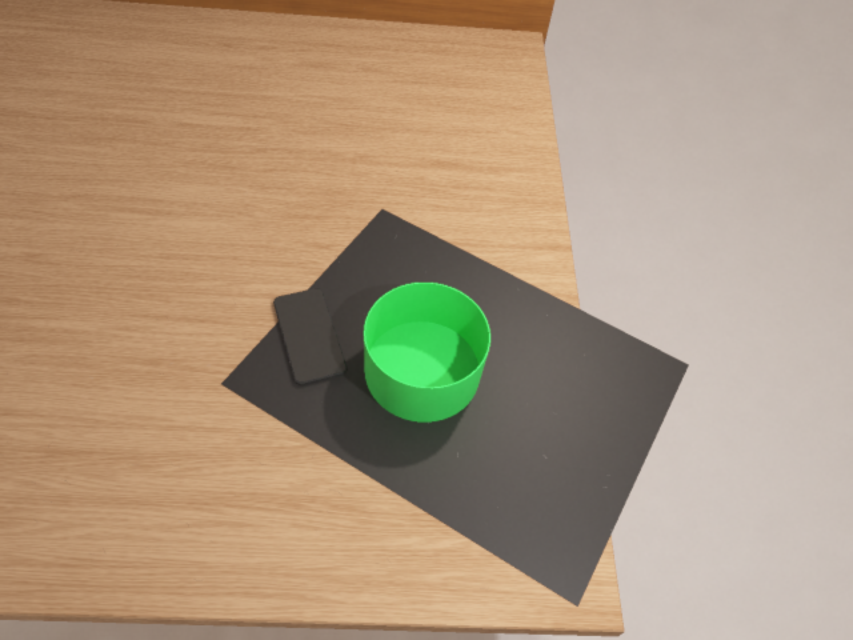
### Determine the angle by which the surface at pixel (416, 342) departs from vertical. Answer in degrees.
90°

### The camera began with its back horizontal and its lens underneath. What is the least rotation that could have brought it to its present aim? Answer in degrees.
35°

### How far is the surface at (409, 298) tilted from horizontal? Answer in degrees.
89°

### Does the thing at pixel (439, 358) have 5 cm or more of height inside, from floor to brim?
yep

